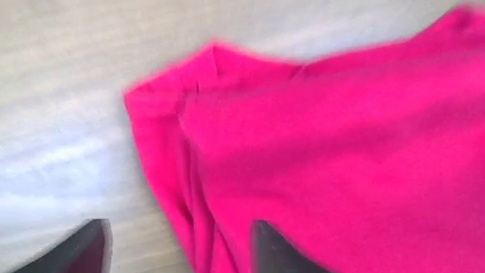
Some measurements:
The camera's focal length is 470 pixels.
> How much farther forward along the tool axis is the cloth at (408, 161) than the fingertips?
Approximately 79 millimeters.
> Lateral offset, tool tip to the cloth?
Right 116 millimeters.
